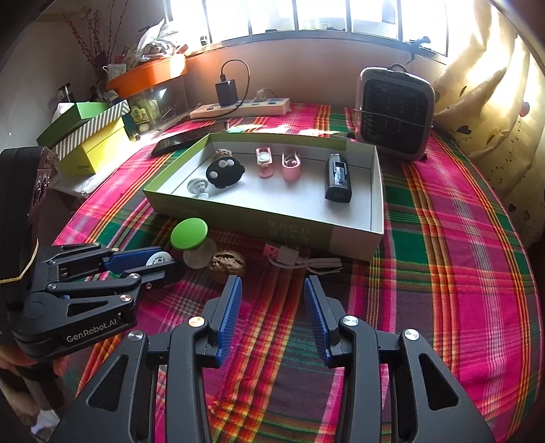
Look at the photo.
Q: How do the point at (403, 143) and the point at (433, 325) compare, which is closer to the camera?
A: the point at (433, 325)
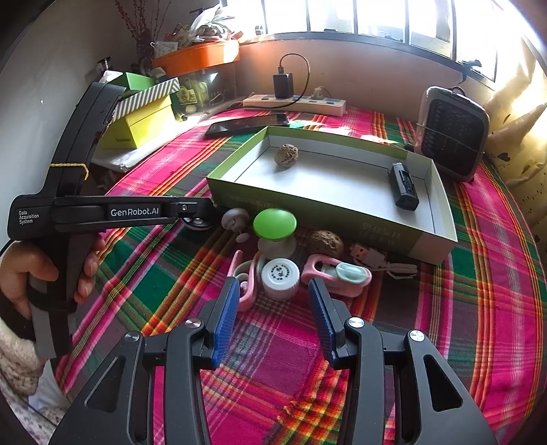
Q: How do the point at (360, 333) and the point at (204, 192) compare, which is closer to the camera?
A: the point at (360, 333)
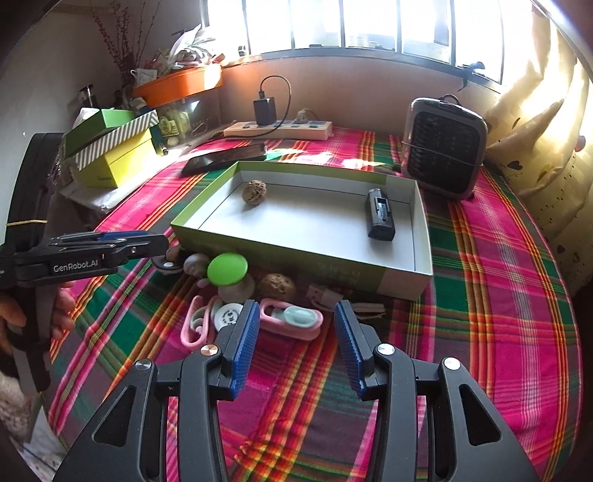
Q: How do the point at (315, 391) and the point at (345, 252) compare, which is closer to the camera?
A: the point at (315, 391)
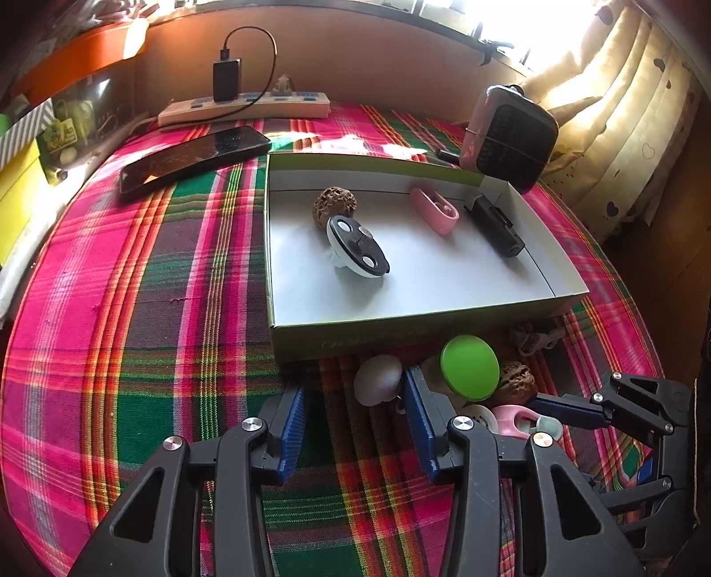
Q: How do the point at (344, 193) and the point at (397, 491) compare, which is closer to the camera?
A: the point at (397, 491)
